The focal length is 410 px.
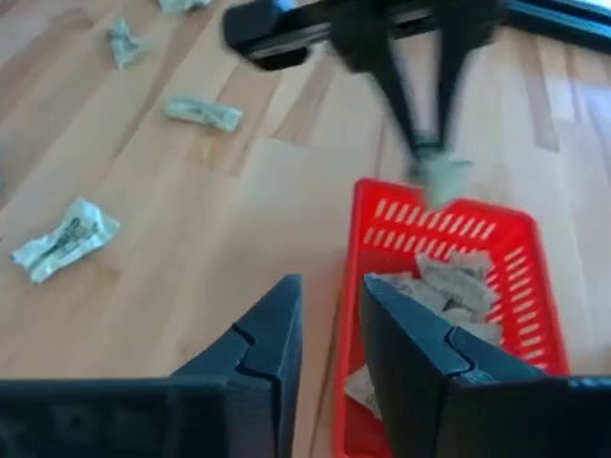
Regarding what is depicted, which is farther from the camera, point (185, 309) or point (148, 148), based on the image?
point (148, 148)

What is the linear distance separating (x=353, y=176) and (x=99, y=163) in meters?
0.184

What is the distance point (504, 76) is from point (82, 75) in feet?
1.318

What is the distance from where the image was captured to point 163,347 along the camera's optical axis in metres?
0.228

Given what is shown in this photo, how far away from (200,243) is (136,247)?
1.53 inches

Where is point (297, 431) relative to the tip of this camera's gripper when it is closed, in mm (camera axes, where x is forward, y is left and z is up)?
(107, 14, -88)

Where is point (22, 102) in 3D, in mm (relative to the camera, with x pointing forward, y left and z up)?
(306, 214, 95)

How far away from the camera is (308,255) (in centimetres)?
27.5

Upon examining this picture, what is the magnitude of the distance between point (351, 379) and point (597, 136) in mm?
354

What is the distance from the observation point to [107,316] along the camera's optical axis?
0.232 metres

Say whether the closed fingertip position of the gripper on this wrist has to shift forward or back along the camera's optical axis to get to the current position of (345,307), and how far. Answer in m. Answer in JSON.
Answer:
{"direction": "forward", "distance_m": 0.090}

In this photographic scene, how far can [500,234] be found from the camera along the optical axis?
0.847ft

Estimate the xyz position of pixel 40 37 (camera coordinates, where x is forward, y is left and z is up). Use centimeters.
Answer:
(34.8, 22.8, 16.5)

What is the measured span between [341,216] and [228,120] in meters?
0.116

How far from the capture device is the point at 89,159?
288mm

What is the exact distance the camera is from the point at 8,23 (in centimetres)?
35.2

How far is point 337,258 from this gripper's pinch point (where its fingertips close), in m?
0.168

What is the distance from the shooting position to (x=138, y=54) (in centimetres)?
35.6

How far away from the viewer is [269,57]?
0.228 m

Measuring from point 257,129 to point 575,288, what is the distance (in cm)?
26.4

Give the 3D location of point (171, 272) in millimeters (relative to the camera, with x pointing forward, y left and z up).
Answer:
(253, 82, -27)

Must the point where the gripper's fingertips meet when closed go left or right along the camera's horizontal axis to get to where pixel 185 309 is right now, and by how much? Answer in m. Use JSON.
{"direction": "left", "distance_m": 0.080}

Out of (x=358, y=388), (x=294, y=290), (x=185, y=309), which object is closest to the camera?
(x=294, y=290)

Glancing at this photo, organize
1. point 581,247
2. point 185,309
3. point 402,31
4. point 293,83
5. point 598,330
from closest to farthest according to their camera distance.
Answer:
point 402,31 < point 185,309 < point 598,330 < point 581,247 < point 293,83

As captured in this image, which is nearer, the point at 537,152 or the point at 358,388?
the point at 358,388

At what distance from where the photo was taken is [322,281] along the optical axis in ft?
0.874

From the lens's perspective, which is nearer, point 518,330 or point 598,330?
point 518,330
